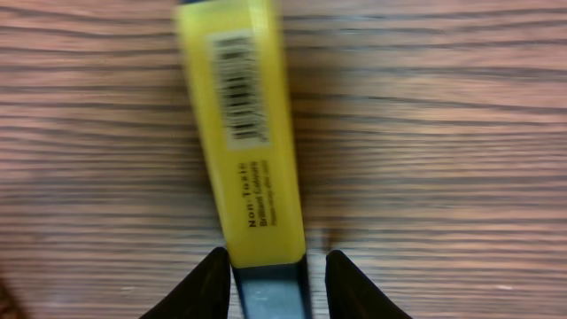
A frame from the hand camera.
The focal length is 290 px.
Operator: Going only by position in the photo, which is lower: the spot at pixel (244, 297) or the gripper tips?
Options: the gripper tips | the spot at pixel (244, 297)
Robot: the spot at pixel (244, 297)
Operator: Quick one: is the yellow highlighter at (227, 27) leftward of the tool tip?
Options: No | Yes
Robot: Yes
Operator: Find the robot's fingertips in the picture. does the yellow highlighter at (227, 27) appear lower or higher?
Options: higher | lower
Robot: higher
